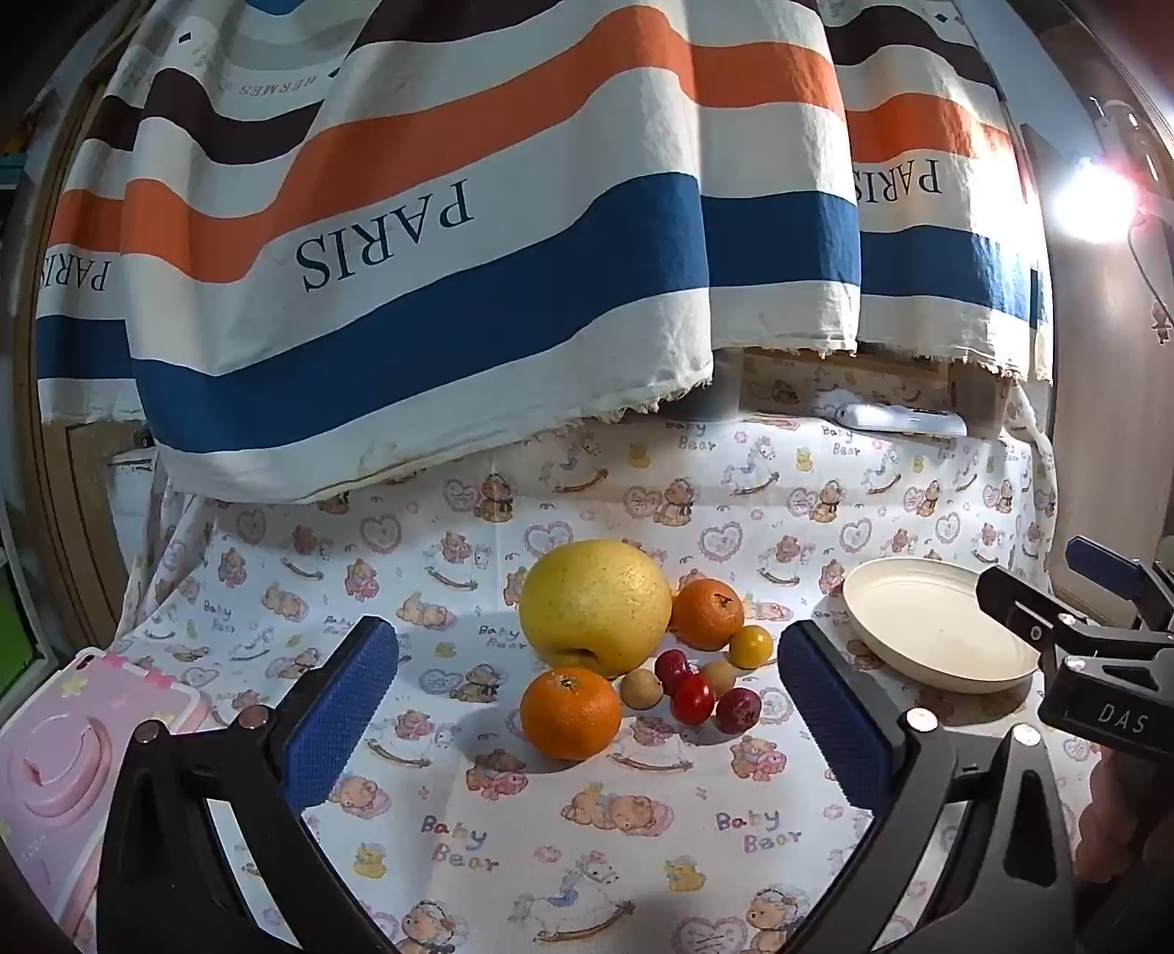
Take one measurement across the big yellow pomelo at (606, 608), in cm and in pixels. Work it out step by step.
Physical span ~ 8.4 cm
Opposite edges: (522, 589), (668, 622)
Span in the image = sqrt((668 - 522)**2 + (622 - 589)**2) = 150 px
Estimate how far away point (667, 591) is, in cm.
25.3
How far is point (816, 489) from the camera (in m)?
0.330
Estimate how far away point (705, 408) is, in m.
0.330
